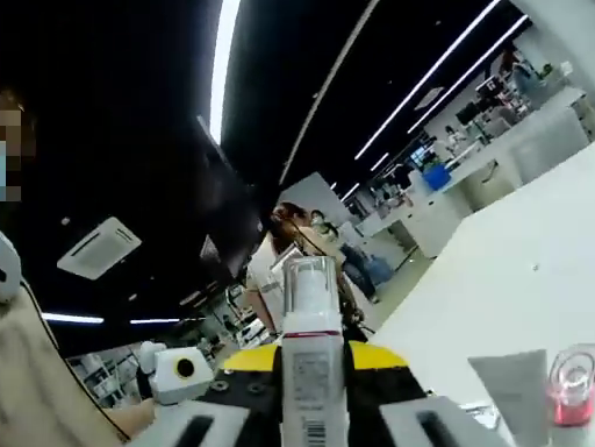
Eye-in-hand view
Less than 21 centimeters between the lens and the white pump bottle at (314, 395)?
yes

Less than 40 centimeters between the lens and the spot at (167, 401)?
yes

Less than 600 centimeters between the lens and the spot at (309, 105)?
yes

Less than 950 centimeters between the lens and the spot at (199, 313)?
yes

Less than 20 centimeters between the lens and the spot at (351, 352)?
yes

